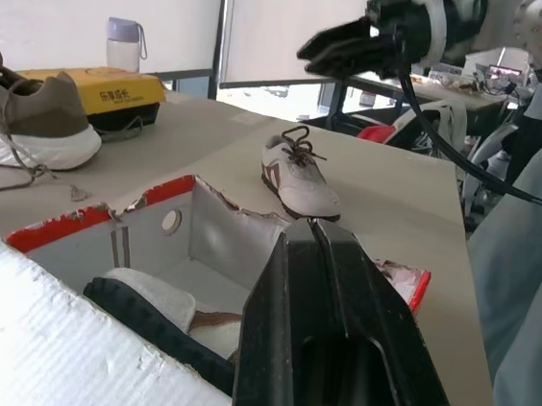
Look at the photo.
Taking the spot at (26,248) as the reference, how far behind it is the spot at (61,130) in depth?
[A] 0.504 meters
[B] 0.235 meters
[B]
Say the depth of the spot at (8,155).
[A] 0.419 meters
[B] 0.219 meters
[A]
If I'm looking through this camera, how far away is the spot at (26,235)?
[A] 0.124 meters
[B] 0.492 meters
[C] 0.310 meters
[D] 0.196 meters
[D]
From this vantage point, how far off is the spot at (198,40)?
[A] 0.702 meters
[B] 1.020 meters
[B]
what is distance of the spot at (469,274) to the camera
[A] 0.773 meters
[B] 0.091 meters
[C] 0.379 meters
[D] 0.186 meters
[C]
